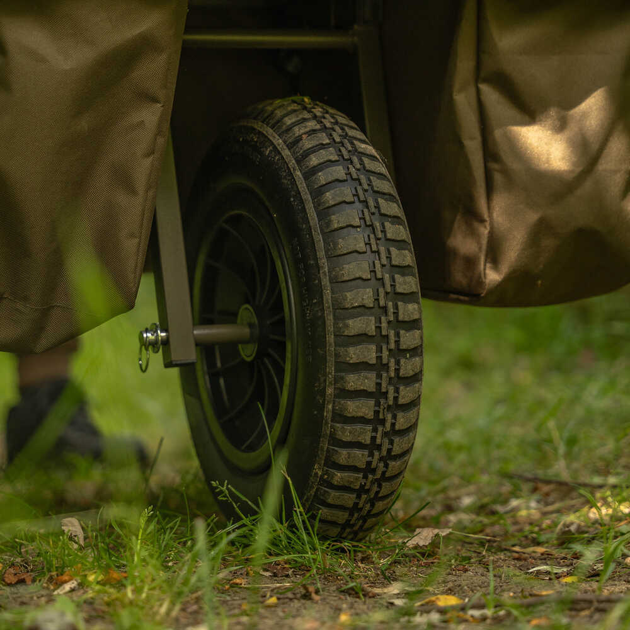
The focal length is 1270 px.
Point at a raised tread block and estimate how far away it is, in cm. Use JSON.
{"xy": [353, 431], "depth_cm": 103.6}
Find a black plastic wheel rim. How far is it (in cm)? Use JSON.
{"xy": [248, 367], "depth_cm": 124.3}
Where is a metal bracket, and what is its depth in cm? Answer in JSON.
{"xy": [172, 269], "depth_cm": 113.7}
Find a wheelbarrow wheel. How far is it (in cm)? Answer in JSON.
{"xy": [307, 315], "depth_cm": 106.1}
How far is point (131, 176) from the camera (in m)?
1.04
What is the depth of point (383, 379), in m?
1.04
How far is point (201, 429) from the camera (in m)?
1.25
